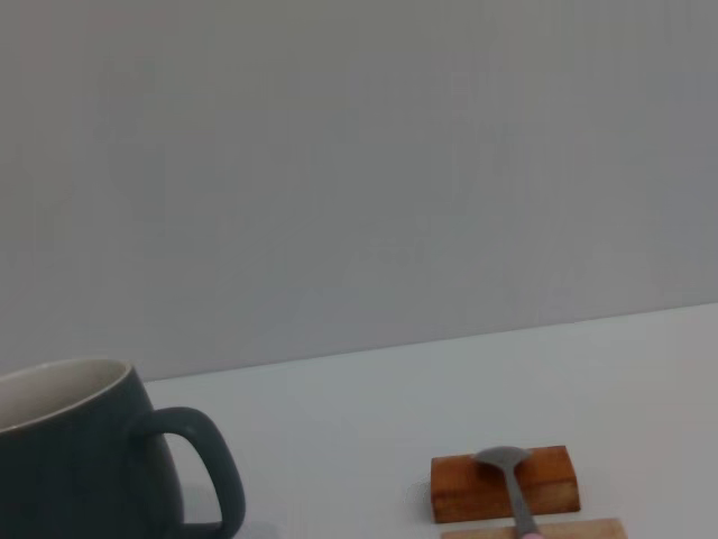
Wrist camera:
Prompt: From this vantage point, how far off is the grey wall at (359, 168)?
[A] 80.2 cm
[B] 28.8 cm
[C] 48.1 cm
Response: C

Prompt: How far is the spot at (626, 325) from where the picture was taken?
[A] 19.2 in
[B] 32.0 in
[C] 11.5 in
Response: A

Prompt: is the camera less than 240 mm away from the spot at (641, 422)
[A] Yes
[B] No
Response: B

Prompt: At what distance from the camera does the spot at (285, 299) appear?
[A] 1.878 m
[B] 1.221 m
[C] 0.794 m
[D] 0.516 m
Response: D

